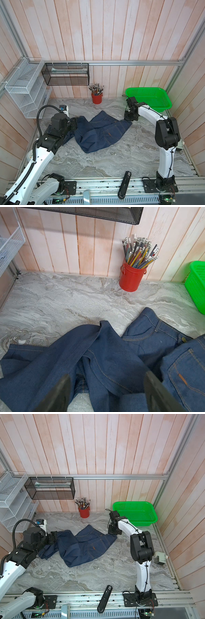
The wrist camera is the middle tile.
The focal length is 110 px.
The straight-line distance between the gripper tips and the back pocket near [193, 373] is fifteen inches.
